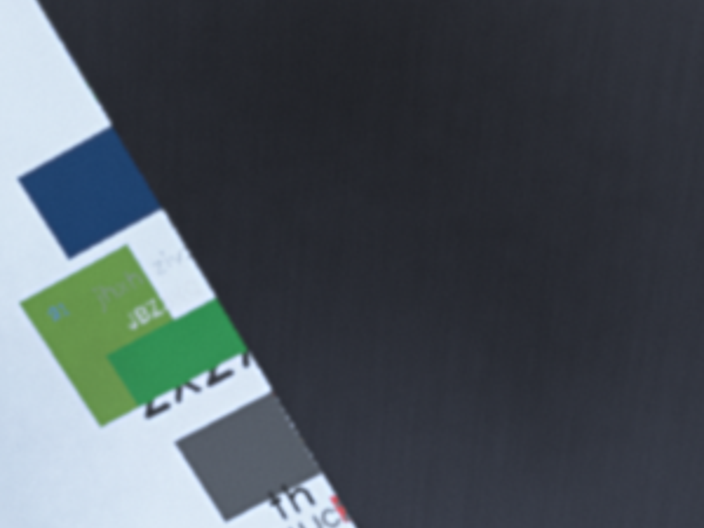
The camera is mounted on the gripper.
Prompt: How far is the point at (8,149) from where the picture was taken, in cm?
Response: 12 cm.

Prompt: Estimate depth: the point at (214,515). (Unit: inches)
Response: 5 in.

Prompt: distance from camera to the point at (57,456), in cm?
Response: 13 cm.

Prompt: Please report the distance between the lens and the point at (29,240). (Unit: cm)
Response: 12 cm.

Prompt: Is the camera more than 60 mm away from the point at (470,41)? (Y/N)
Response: Y.

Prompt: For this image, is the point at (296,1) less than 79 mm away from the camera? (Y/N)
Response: N.

